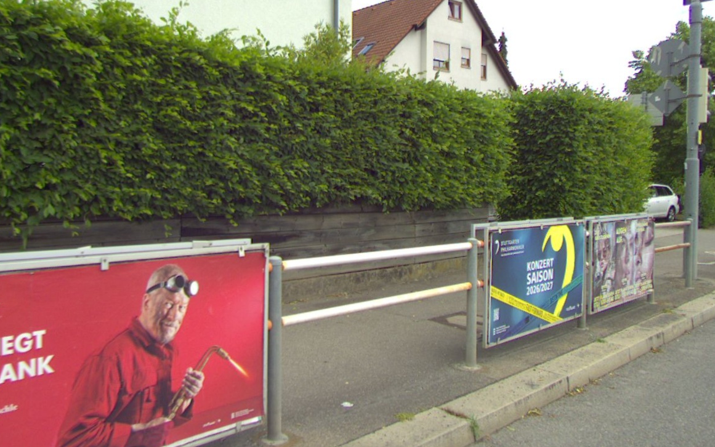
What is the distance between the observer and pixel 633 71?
27742 millimetres

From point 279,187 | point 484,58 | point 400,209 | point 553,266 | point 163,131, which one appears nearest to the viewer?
point 163,131

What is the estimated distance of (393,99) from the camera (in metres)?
7.60

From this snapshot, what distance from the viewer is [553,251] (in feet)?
19.1

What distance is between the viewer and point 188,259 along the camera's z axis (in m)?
5.88

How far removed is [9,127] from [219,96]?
1.87 m

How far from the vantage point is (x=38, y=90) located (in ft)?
14.3

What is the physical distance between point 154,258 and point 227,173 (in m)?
1.03

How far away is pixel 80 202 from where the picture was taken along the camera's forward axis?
477 cm

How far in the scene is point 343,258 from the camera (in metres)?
7.66

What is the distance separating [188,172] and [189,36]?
3.85 feet

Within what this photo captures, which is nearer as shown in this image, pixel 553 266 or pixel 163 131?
pixel 163 131

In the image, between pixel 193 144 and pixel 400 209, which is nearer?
pixel 193 144

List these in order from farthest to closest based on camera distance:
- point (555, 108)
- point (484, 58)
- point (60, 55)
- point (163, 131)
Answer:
1. point (484, 58)
2. point (555, 108)
3. point (163, 131)
4. point (60, 55)

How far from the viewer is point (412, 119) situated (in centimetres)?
788

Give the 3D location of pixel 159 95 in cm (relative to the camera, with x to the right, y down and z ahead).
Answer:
(-170, -106, 506)

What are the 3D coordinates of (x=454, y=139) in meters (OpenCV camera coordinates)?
(1.30, -1.11, 8.54)

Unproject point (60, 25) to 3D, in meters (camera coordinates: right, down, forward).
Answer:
(-2.29, -1.47, 4.41)

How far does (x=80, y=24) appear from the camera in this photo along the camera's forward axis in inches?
176

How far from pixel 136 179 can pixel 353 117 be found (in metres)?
2.86

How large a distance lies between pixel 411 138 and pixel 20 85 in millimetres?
4919

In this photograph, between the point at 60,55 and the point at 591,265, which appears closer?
the point at 60,55

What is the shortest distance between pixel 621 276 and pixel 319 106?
12.2ft
